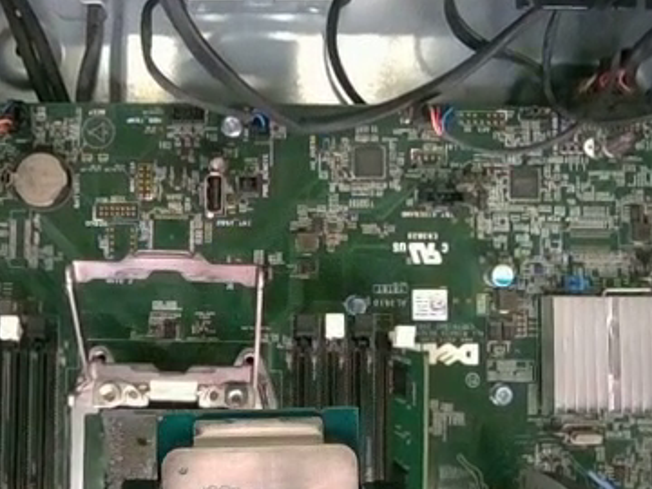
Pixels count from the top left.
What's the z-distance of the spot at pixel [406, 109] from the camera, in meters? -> ~0.276 meters
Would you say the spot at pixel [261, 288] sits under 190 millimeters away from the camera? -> nope
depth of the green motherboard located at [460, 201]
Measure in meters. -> ~0.277 meters
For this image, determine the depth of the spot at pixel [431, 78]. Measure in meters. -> ~0.292 meters
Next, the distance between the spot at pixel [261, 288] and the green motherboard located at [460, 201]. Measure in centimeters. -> ~8.1 centimeters
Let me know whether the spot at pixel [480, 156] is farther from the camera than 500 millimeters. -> nope
